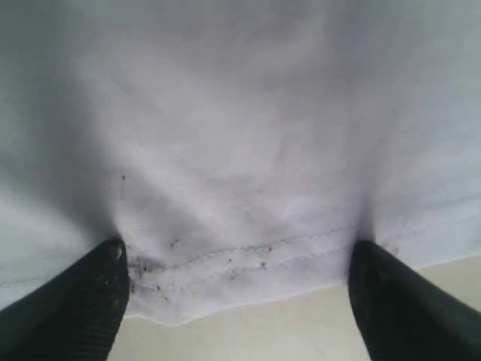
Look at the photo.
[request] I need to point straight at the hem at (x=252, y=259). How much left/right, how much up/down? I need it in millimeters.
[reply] right by 5; up by 1
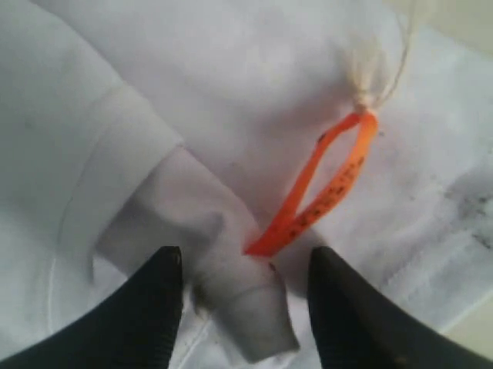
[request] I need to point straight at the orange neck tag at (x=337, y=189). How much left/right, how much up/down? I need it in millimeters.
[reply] right by 29; up by 24
